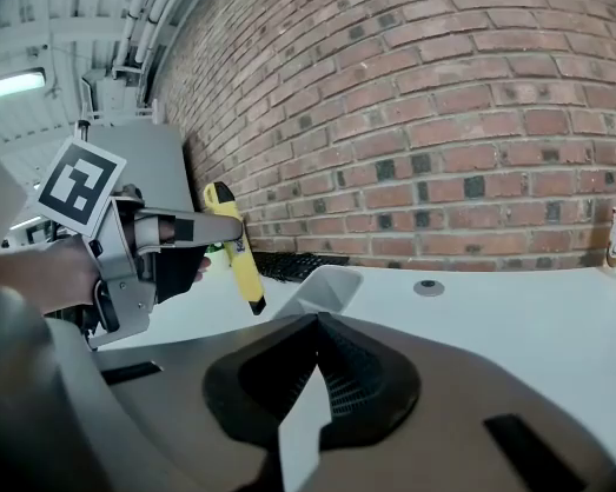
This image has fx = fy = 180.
pixel [390, 67] camera depth: 9.4 inches
the box seen at [324, 288] camera depth: 11.2 inches
the knife seen at [234, 247] camera depth: 7.7 inches
pixel [225, 152] camera depth: 25.4 inches
